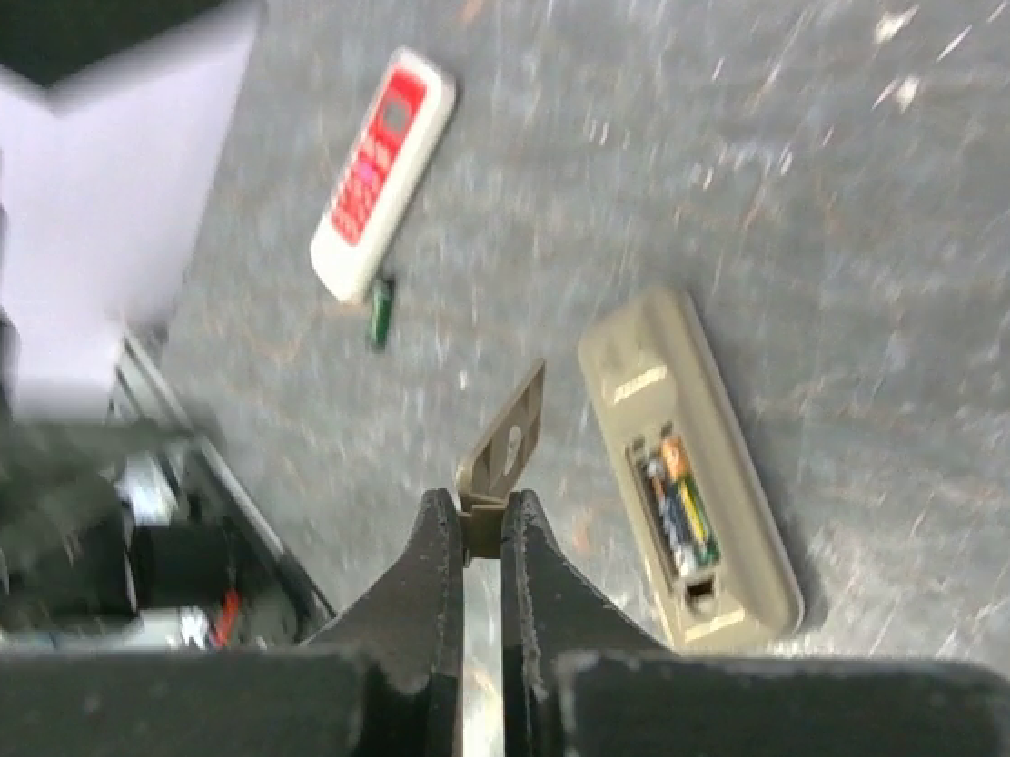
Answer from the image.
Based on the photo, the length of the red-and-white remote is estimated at 5.4 in.
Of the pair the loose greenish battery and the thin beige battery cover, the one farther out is the loose greenish battery.
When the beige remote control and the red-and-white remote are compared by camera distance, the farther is the red-and-white remote.
